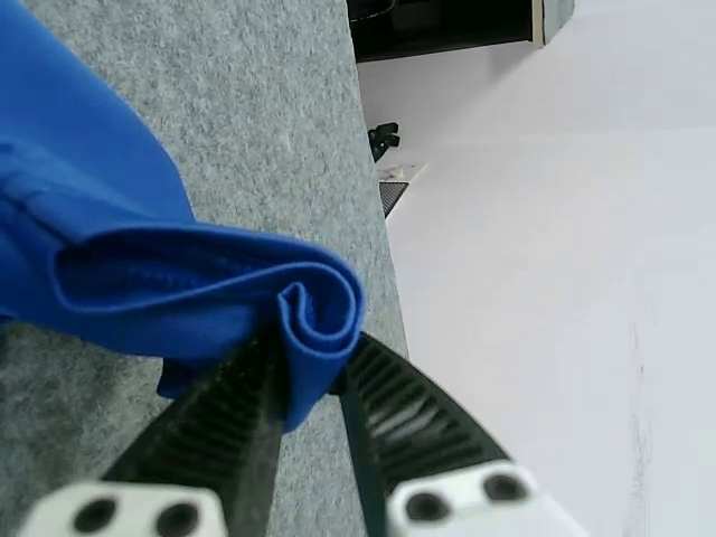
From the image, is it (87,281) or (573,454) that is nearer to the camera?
(87,281)

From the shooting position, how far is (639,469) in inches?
22.95

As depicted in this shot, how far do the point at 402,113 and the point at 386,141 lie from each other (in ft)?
0.371

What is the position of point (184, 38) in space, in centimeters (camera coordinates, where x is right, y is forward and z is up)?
(-8.2, 25.0, 11.0)

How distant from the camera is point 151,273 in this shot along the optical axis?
12.5 cm

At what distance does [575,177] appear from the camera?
1.212m

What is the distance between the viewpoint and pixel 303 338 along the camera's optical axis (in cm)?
12.0

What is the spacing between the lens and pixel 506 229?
1.100 metres

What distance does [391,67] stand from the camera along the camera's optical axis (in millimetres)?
1836

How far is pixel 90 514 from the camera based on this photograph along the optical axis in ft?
0.239

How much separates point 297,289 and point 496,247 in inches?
38.57

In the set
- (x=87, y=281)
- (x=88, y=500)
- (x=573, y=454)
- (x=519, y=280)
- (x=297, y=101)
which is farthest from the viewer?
(x=519, y=280)

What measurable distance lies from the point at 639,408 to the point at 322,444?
474 mm

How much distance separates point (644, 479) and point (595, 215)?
24.02 inches

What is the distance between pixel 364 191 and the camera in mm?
416

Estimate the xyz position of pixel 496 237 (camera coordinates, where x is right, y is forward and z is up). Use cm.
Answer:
(30.7, 108.5, 5.5)

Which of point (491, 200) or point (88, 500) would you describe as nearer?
point (88, 500)

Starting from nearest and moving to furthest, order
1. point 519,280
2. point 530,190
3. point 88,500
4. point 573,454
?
point 88,500 < point 573,454 < point 519,280 < point 530,190

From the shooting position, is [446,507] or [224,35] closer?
[446,507]

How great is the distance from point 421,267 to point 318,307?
3.111 ft

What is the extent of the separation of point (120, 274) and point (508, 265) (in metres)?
0.934

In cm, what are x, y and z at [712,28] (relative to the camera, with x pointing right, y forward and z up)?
(93.0, 130.3, 60.7)

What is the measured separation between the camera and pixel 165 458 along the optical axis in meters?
0.088
